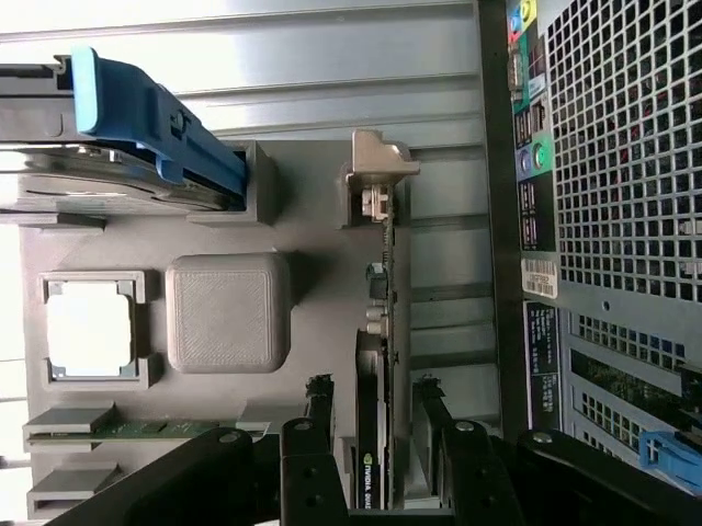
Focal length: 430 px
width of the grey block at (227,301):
2.9 cm
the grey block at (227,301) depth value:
10.3 cm
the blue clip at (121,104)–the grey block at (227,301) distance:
4.7 cm
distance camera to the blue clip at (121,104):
8.7 cm
